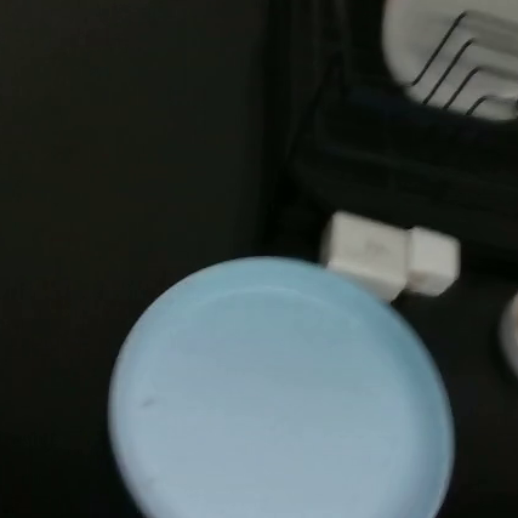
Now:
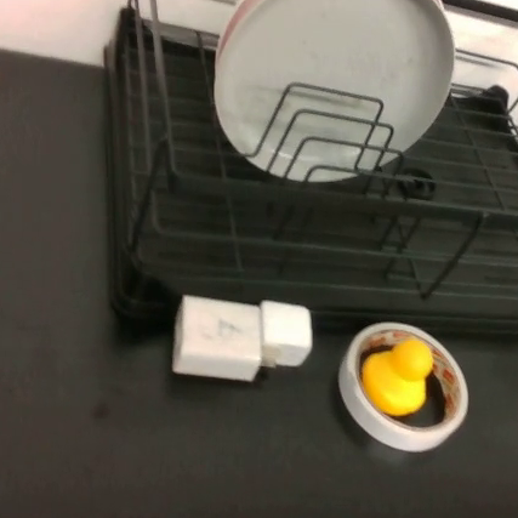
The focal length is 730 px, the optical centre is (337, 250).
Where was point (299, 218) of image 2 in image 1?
[452, 154]
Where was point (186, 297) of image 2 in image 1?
[337, 212]
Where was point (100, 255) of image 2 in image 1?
[257, 164]
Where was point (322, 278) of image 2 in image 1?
[471, 215]
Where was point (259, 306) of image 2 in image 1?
[409, 231]
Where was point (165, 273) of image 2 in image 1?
[321, 186]
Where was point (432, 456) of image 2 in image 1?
out of view
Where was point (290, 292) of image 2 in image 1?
[441, 223]
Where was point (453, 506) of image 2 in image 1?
out of view
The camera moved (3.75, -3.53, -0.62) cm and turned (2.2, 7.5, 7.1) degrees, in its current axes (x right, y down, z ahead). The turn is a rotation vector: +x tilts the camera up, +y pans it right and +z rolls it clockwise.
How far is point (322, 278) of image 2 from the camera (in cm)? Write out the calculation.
Same point in image 1: (471, 215)
Lens distortion: small
Without the rotation = (471, 215) rotated by (-2.2, -7.5, -7.1) degrees = (371, 233)
Disparity in x = 371 - 322 = 49 px
Pixels from centre = 371 - 337 = 34 px
Depth = (focal length * move right - pixels from centre * move ahead) / disparity = (730 * 3.75 - 34 * (-0.62)) / 49 = (2737.5 - (-21.08)) / 49 = 2758.58 / 49 = 56.3 cm
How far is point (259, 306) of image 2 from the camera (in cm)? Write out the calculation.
Same point in image 1: (409, 231)
Lens distortion: small
Without the rotation = (409, 231) rotated by (-2.2, -7.5, -7.1) degrees = (312, 256)
Disparity in x = 312 - 259 = 53 px
Pixels from centre = 312 - 337 = -25 px
Depth = (focal length * move right - pixels from centre * move ahead) / disparity = (730 * 3.75 - (-25) * (-0.62)) / 53 = (2737.5 - 15.5) / 53 = 2722 / 53 = 51.4 cm
